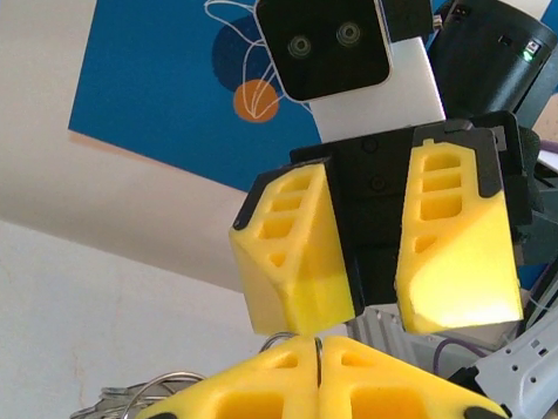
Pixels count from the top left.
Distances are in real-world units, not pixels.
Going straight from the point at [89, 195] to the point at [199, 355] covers 11.8 inches.
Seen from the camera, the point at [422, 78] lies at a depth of 6.4 inches.
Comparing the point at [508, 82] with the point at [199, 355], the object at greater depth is the point at [199, 355].
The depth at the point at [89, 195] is 27.5 inches.
